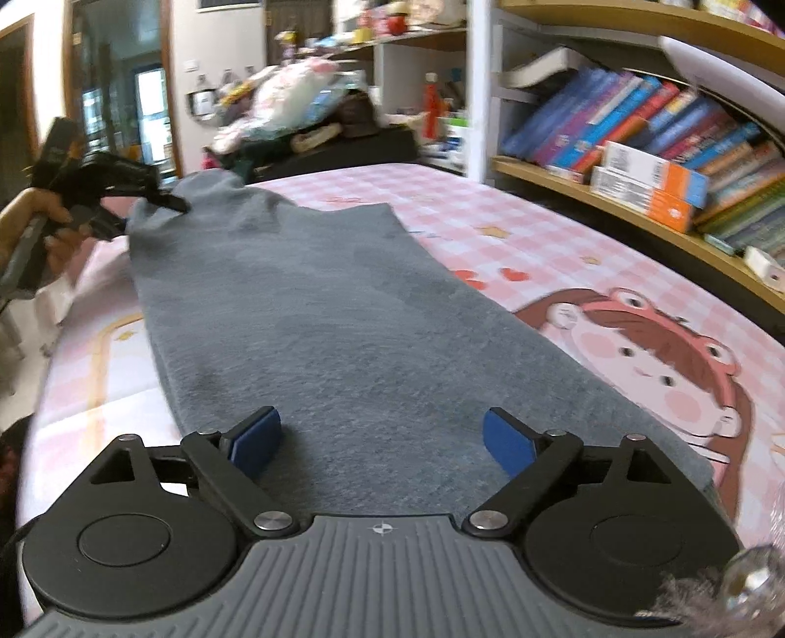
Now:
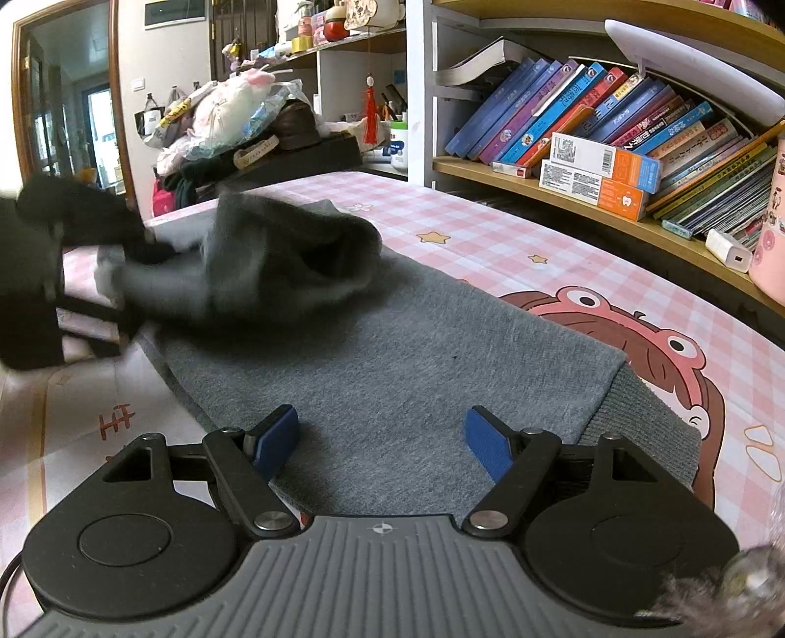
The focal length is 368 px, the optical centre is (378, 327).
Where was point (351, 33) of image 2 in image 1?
[413, 29]
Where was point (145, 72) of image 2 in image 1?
[198, 54]
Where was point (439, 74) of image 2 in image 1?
[499, 76]
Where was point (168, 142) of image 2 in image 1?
[227, 122]
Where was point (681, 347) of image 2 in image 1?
[718, 354]
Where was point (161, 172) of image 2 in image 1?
[219, 150]
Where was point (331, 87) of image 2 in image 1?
[391, 80]
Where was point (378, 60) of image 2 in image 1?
[437, 57]
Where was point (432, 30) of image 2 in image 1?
[493, 32]
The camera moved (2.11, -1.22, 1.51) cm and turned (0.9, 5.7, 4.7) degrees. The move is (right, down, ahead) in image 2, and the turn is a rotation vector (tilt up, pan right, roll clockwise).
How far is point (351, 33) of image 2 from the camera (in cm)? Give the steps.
In image 1: (413, 29)
Lens distortion: too large to triangulate
Estimated depth ≈ 60.4 cm
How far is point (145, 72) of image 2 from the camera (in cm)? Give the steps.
In image 1: (198, 54)
Lens distortion: too large to triangulate
Estimated depth ≈ 163.6 cm
